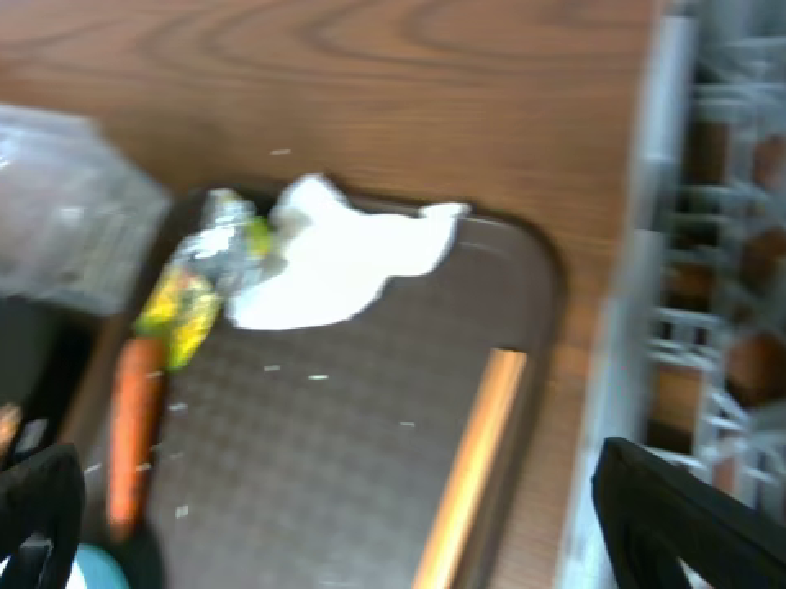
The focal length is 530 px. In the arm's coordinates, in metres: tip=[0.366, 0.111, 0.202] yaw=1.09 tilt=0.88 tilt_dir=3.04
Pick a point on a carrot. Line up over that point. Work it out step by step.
Carrot: at (140, 368)
Where the gripper would land: (507, 493)
Gap right in the picture ~ -0.234 m
Gap up in the picture ~ 0.079 m
Picture right, in the arm's axes = (cos(yaw), sin(yaw)) = (cos(1.09), sin(1.09)) = (0.462, 0.887)
Picture up, in the arm's axes = (-sin(yaw), cos(yaw)) = (-0.887, 0.462)
Move = gap right * picture right + gap up * picture up = -0.234 * (0.462, 0.887) + 0.079 * (-0.887, 0.462) = (-0.178, -0.171) m
Goal = tip + move = (0.366, 0.111) + (-0.178, -0.171) = (0.188, -0.060) m
Length of the move = sqrt((-0.178)**2 + (-0.171)**2) = 0.247 m
Already lined up (within 0.02 m)? 0.247 >= 0.02, so no
